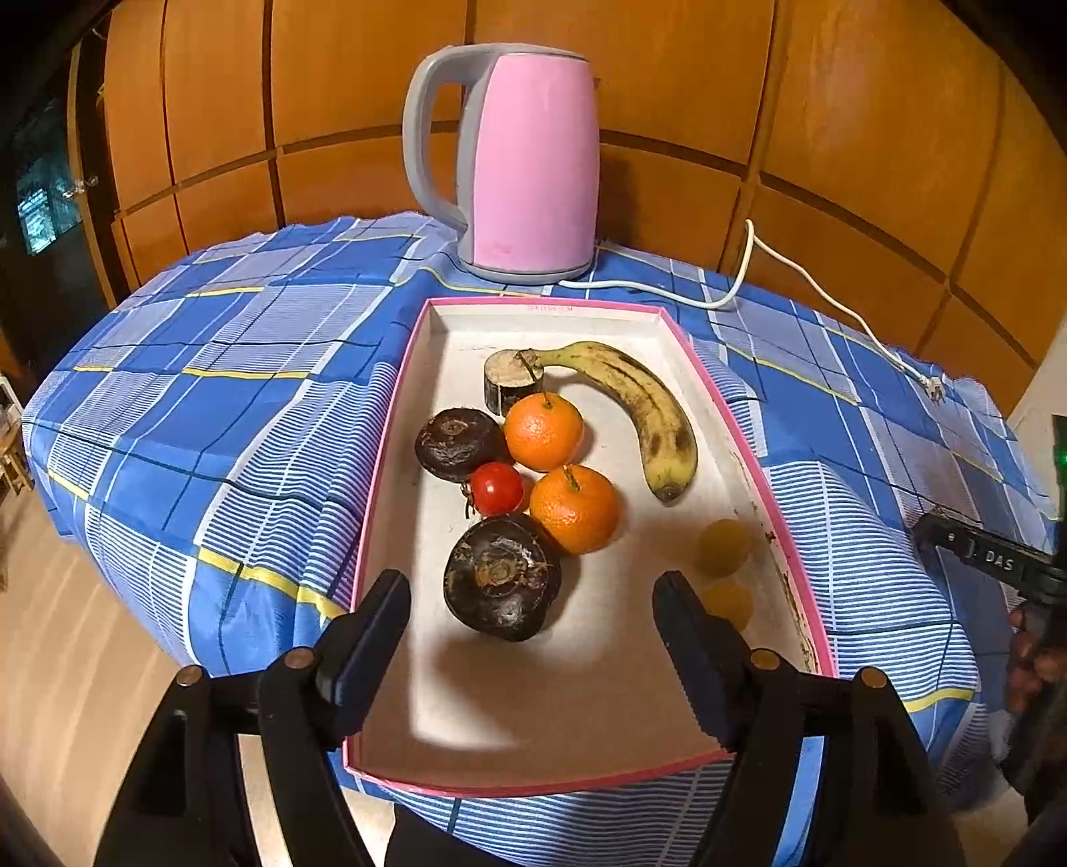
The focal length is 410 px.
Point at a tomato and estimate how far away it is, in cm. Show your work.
Position in the image: (494, 489)
Endpoints: (467, 493), (522, 483)
Apparent size = sqrt((522 - 467)^2 + (493 - 483)^2) = 56 px
Real size ≈ 2.5 cm
Depth = focal length * real size / apparent size = 410 * 2.5 / 56 = 18.3 cm
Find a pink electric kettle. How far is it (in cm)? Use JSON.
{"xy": [527, 173], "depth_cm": 28.6}
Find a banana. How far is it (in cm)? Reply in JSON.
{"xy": [665, 431], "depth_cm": 20.1}
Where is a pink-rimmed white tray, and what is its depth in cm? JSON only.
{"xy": [583, 705], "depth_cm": 13.8}
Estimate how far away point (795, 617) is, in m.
0.146
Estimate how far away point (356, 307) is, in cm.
33.7
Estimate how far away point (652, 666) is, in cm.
14.9
